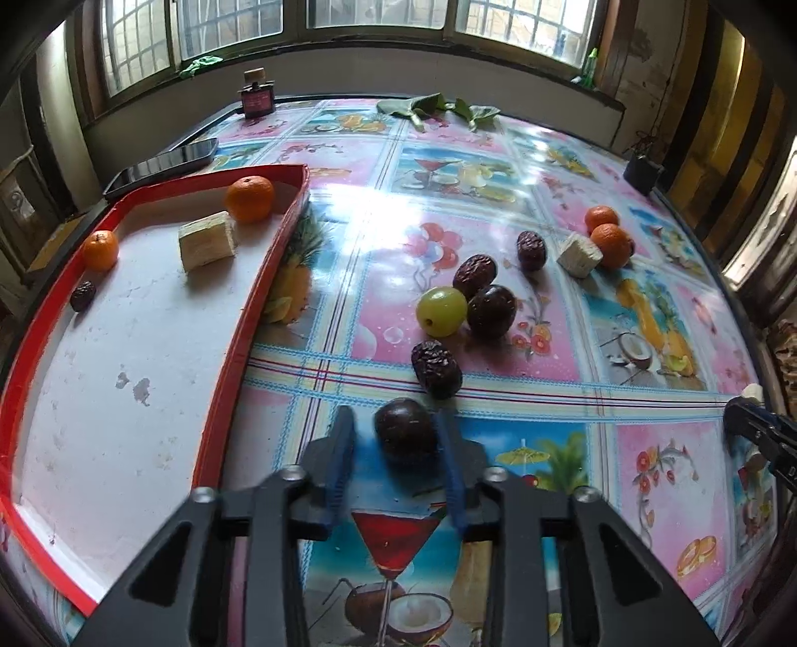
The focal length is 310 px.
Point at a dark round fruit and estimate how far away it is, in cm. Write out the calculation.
Location: (438, 372)
Edge pixels: (421, 342), (451, 396)
Size in pixels = √((451 − 421)² + (396 − 342)²) = 62 px
Physical size ≈ 2.6 cm
Depth = focal length × physical size ÷ size in pixels = 310 × 2.6 ÷ 62 = 13.0 cm
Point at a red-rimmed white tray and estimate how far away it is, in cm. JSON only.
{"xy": [148, 362], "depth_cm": 12.8}
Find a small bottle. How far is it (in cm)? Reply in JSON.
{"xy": [258, 90], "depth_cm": 34.1}
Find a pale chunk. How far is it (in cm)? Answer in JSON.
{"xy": [205, 239], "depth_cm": 15.1}
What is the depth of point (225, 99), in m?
0.84
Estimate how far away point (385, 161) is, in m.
0.26
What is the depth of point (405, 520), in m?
0.10
